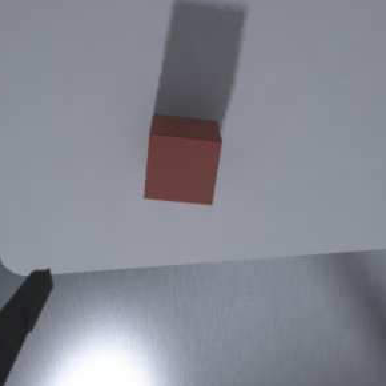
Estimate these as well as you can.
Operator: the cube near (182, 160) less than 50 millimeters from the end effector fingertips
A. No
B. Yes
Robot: A
